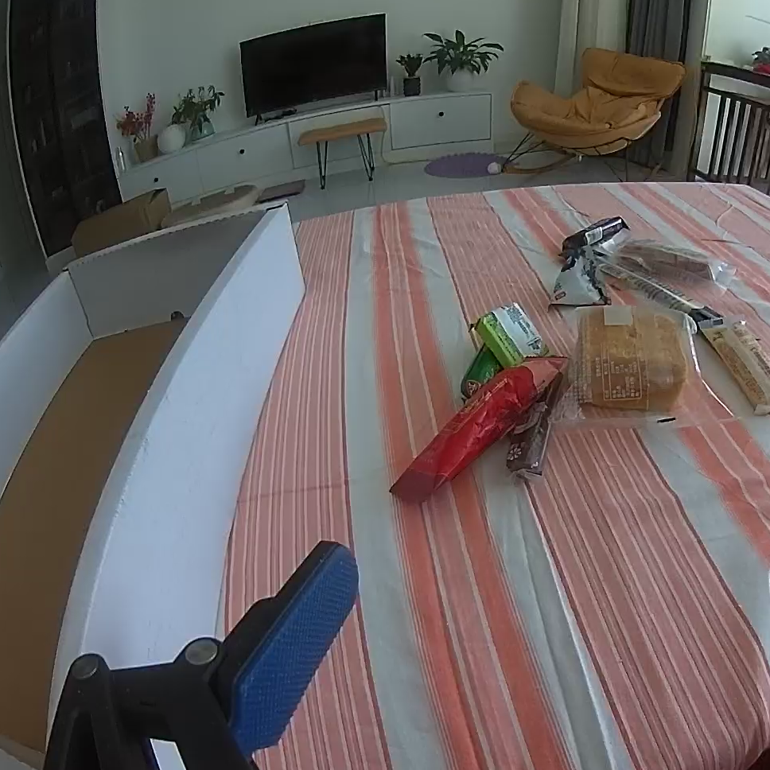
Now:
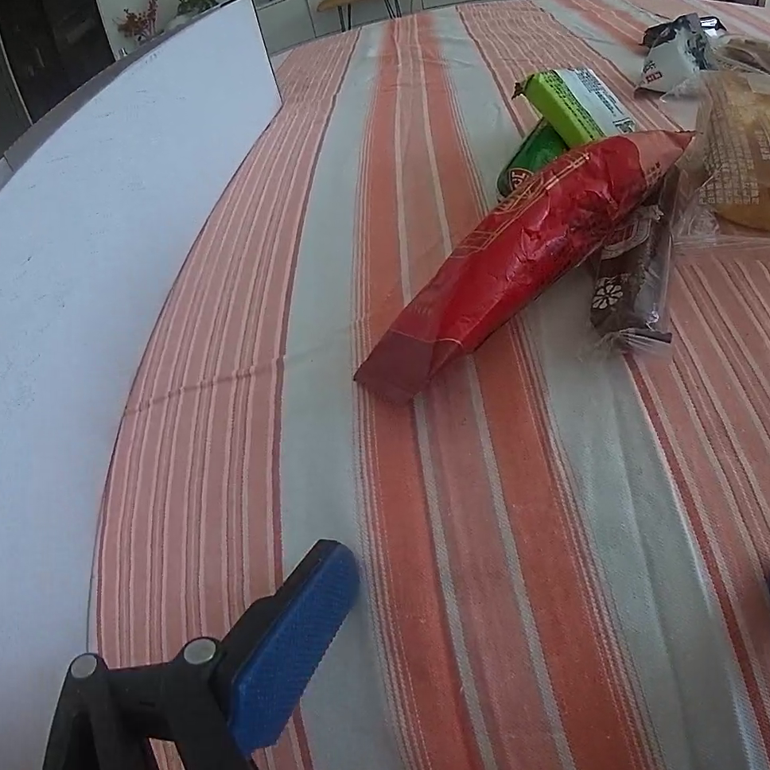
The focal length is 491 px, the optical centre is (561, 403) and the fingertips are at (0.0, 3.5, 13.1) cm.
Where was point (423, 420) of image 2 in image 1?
[427, 513]
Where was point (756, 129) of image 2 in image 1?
[597, 356]
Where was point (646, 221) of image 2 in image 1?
[537, 412]
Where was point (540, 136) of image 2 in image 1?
[485, 355]
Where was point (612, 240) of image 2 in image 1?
[519, 423]
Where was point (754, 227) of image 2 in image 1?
[603, 407]
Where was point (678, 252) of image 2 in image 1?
[555, 427]
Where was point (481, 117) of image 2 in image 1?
[449, 328]
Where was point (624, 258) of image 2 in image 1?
[524, 433]
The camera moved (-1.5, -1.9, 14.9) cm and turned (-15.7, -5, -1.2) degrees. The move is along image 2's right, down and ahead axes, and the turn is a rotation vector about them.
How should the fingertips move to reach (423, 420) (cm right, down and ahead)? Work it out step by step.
Match in image 1: (427, 513)
Lens distortion: too large to triangulate
Estimated depth ≈ 13.0 cm
Right of the camera ≈ -3.8 cm
Down from the camera ≈ 0.5 cm
Offset = (right, down, depth) − fingertips = (-3.8, 0.5, 13.0) − (0.0, 3.5, 13.1) = (-3.8, -3.0, -0.1) cm
Between the fingers? no
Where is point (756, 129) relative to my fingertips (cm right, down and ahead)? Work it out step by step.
Match in image 1: (597, 356)
Lens distortion: too large to triangulate
Estimated depth ≈ 13.6 cm
Right of the camera ≈ 6.5 cm
Down from the camera ≈ -9.2 cm
Offset = (right, down, depth) − fingertips = (6.5, -9.2, 13.6) − (0.0, 3.5, 13.1) = (6.5, -12.7, 0.5) cm
Between the fingers? no
